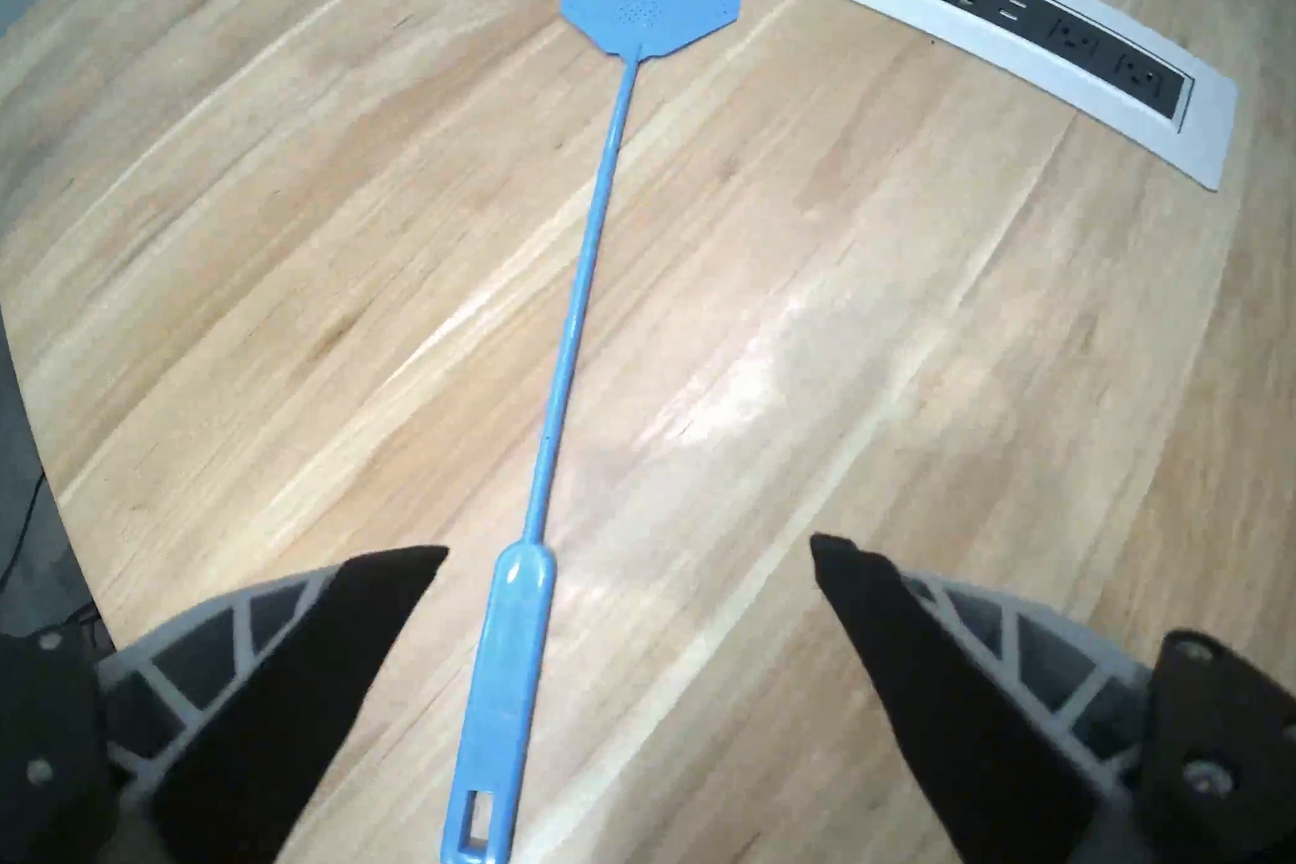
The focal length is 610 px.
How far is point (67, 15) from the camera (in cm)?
46.9
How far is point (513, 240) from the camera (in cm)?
28.0
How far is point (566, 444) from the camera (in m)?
0.238
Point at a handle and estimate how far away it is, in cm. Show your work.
Location: (493, 748)
Edge pixels: (466, 709), (531, 720)
Size in the image = √((531 − 466)² + (720 − 709)²) = 66 px
True size ≈ 2.3 cm
Distance from the camera = focal length × true size / size in the image = 610 × 2.3 / 66 = 21.3 cm
